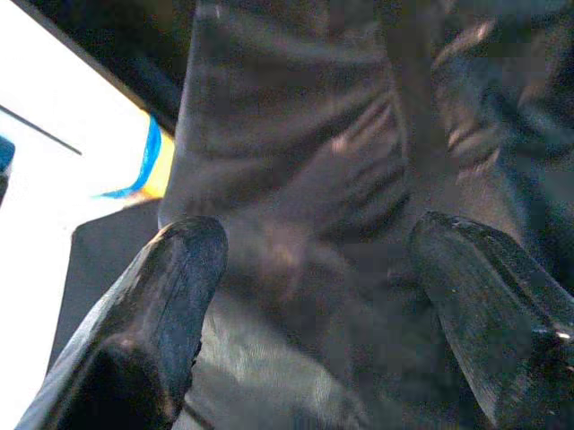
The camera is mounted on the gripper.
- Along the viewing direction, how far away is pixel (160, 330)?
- 6.1 cm.
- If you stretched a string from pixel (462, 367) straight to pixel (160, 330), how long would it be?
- 6.7 cm.
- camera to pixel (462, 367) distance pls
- 8.4 cm.
